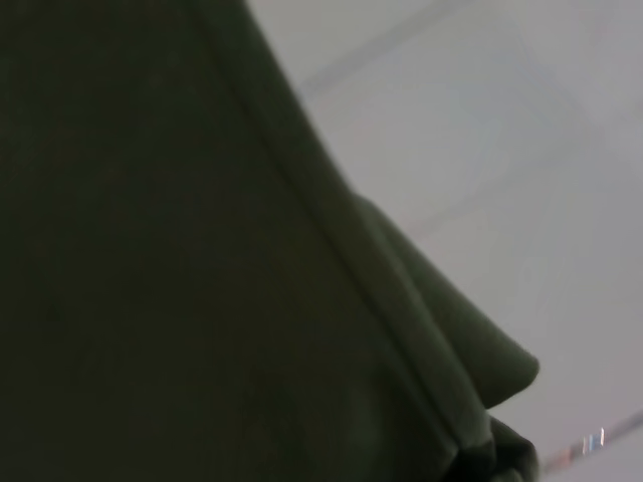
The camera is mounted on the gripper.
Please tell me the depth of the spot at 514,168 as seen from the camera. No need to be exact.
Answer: About 96 centimetres
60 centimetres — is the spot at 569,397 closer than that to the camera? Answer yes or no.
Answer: No
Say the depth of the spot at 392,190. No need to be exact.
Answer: About 102 centimetres
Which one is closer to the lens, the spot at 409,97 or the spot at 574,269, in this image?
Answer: The spot at 574,269
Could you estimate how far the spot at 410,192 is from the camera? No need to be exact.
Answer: About 101 centimetres
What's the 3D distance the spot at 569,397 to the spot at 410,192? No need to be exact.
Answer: About 39 centimetres
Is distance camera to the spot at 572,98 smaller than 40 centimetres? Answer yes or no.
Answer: No
